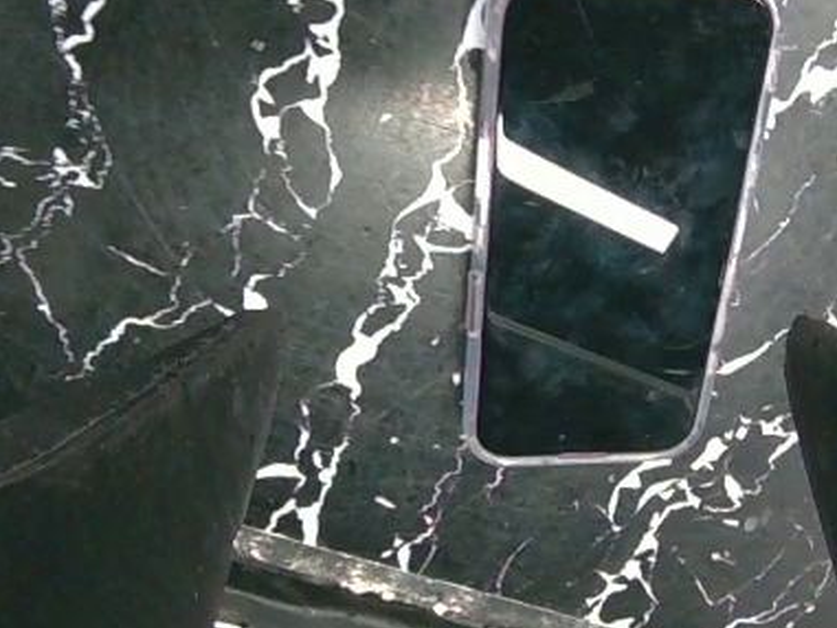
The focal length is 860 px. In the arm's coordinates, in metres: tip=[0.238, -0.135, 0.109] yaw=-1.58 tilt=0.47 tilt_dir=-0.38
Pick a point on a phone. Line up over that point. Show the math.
Phone: at (614, 214)
Spot straight below the gripper: (475, 164)
Gap right in the image ≈ 0.037 m
Gap up in the image ≈ -0.016 m
Image right, in the arm's axes = (cos(yaw), sin(yaw)) = (cos(-1.58), sin(-1.58)) = (-0.009, -1.000)
Image up, in the arm's axes = (-sin(yaw), cos(yaw)) = (1.000, -0.009)
Move = gap right × image right + gap up × image up = 0.037 × (-0.009, -1.000) + (-0.016) × (1.000, -0.009) = (-0.016, -0.037) m
Target = tip + move = (0.238, -0.135) + (-0.016, -0.037) = (0.222, -0.172) m
Distance to move = √((-0.016)² + (-0.037)²) = 0.040 m
Already lined up (within 0.02 m)? 0.040 ≥ 0.02, so no
